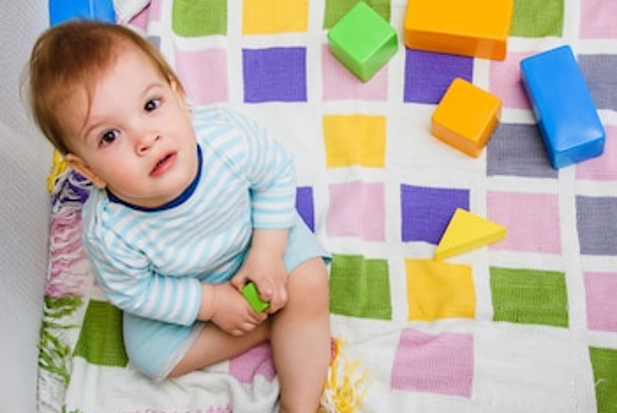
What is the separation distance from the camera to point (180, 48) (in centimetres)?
122

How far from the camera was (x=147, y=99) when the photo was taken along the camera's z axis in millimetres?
847

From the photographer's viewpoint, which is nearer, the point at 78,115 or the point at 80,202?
the point at 78,115

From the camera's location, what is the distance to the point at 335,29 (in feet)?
3.79

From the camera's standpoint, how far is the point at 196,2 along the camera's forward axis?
1237 millimetres

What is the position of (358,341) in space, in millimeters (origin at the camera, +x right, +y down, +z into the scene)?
(56, 151, 1064)

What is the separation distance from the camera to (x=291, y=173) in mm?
1026

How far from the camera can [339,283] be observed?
3.59 ft

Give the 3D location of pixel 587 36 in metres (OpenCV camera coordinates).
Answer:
(0.34, -0.21, 1.17)

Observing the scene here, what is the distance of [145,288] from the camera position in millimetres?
981

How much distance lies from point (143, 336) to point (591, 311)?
1.61 ft

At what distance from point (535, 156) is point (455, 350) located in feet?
0.83

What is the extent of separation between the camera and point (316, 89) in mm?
1185

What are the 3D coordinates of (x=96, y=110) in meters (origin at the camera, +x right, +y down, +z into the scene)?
(-0.18, -0.08, 0.82)

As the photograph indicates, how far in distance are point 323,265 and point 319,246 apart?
0.09ft

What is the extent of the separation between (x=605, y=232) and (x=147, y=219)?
1.69ft

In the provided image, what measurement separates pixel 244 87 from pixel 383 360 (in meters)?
0.39

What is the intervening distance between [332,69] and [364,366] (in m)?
0.37

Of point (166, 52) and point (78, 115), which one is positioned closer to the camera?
point (78, 115)

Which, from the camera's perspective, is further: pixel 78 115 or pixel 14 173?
pixel 14 173

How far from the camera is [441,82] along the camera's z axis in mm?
1173
